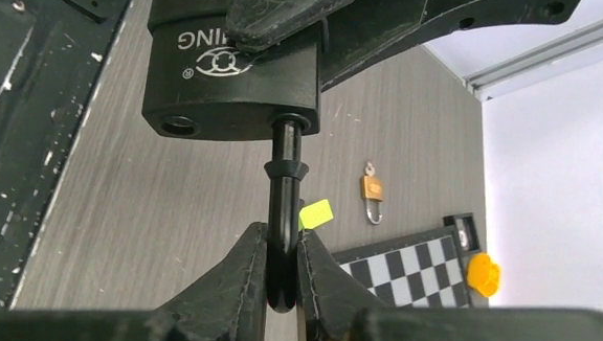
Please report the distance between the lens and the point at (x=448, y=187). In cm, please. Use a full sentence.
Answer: From the look of it, the point at (x=448, y=187) is 78 centimeters from the camera.
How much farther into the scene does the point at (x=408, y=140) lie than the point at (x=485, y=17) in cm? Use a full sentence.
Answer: The depth of the point at (x=408, y=140) minus the depth of the point at (x=485, y=17) comes out to 56 centimeters.
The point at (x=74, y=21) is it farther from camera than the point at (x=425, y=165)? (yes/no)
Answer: no
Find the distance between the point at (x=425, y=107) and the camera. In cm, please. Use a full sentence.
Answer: The distance between the lens and the point at (x=425, y=107) is 80 centimeters.
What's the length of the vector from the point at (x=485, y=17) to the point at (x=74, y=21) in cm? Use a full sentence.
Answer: The real-world distance between the point at (x=485, y=17) and the point at (x=74, y=21) is approximately 36 centimeters.
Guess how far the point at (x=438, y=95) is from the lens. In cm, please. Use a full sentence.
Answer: Relative to the camera, the point at (x=438, y=95) sits at a depth of 84 centimeters.
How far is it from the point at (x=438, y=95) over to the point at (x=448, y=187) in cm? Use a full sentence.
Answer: The straight-line distance between the point at (x=438, y=95) and the point at (x=448, y=187) is 18 centimeters.
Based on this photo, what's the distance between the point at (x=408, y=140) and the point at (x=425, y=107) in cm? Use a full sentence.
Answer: In the real scene, the point at (x=408, y=140) and the point at (x=425, y=107) are separated by 10 centimeters, point to point.
